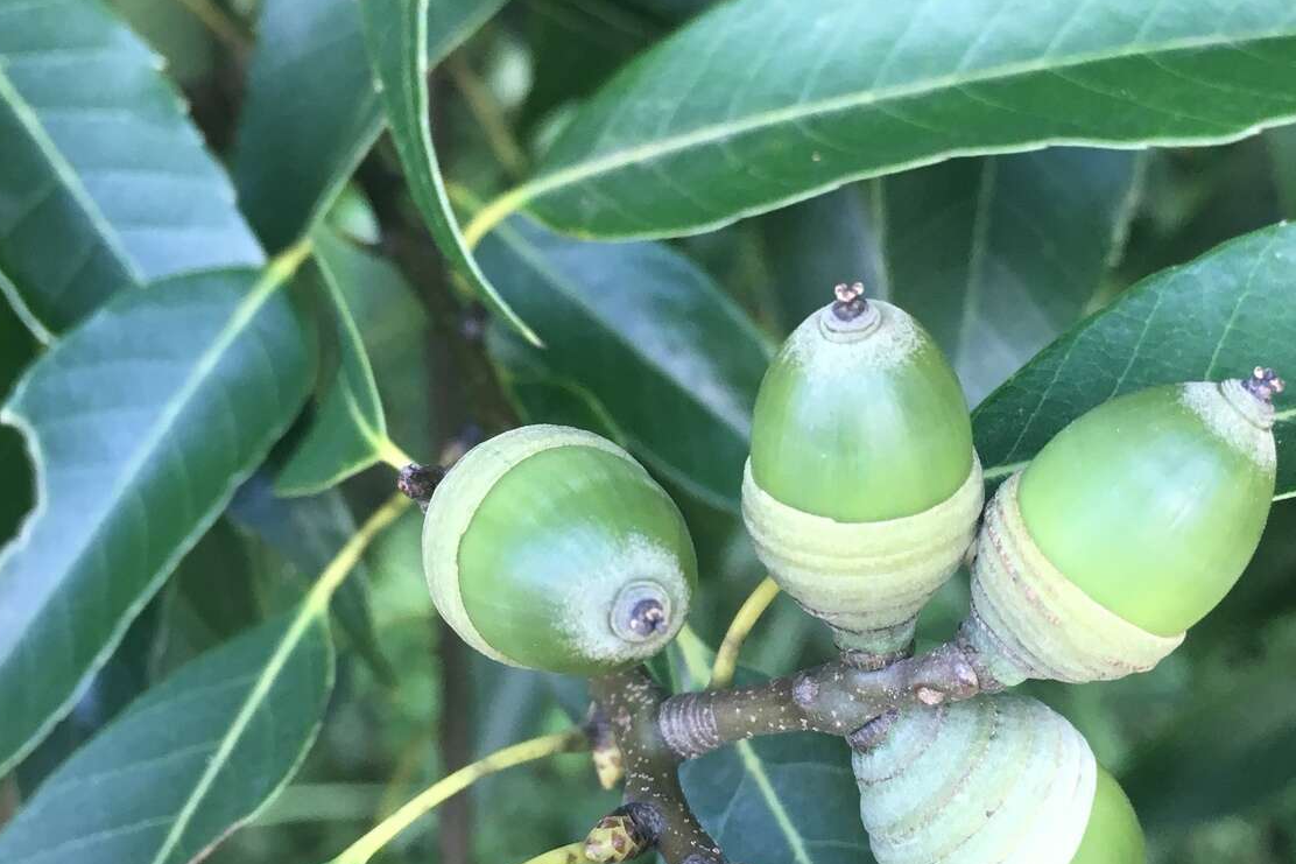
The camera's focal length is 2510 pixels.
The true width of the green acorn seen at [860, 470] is 13 millimetres.
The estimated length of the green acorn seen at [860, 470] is 21 millimetres.
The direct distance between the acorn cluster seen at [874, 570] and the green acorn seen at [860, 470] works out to 7 millimetres.
